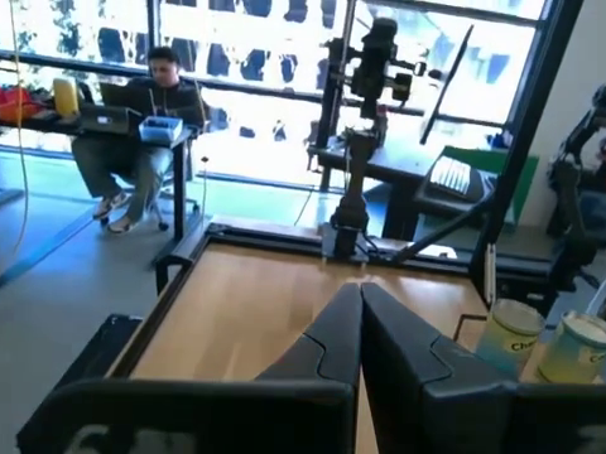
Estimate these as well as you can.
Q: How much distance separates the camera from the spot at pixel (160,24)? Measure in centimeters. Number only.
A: 320
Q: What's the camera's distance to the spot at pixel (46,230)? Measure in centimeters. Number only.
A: 274
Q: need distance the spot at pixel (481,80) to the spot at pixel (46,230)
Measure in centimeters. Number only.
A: 345
